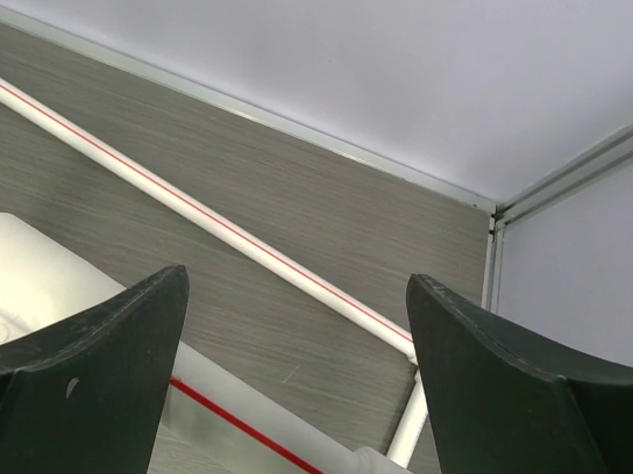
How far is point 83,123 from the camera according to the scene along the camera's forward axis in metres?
0.57

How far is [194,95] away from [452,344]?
602 millimetres

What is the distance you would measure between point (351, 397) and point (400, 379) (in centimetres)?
6.9

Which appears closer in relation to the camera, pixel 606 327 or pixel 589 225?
pixel 606 327

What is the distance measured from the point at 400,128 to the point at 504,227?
0.23m

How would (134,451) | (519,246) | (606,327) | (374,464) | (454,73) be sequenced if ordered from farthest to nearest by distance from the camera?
(519,246) > (454,73) > (606,327) > (374,464) > (134,451)

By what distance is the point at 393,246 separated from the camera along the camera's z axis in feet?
2.09

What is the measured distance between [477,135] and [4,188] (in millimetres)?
594

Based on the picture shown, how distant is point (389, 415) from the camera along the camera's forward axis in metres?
0.55

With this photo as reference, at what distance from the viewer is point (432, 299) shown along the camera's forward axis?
0.12 m

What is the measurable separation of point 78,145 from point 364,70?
1.185 feet

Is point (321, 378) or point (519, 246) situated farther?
point (519, 246)

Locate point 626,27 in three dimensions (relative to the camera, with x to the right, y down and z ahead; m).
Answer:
(0.298, -0.202, 0.439)

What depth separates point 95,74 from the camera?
1.951 feet

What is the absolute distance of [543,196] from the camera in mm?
655

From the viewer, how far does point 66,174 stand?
53.7 centimetres

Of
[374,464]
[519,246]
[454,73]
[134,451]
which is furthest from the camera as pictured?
[519,246]

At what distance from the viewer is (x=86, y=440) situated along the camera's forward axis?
0.276ft

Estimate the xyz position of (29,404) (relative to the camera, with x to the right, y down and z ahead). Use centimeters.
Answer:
(-4.3, 2.5, 6.6)

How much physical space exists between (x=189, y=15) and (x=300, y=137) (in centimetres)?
21.5

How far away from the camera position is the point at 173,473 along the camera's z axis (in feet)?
1.52

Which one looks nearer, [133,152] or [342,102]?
[133,152]

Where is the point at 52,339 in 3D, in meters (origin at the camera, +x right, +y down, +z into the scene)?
(-0.050, 0.020, 0.085)
